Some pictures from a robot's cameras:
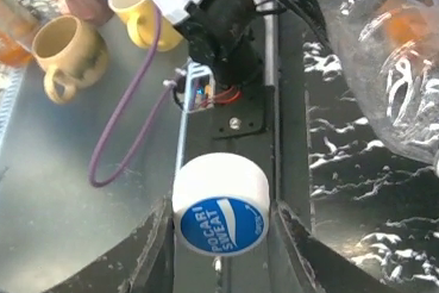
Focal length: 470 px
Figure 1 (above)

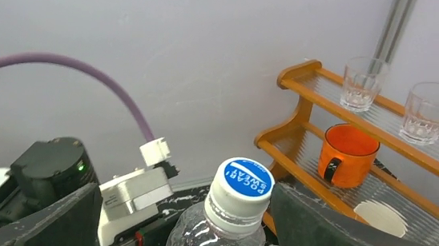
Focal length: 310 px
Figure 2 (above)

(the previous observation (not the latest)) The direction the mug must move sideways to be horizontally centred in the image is right.
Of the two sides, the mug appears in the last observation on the right.
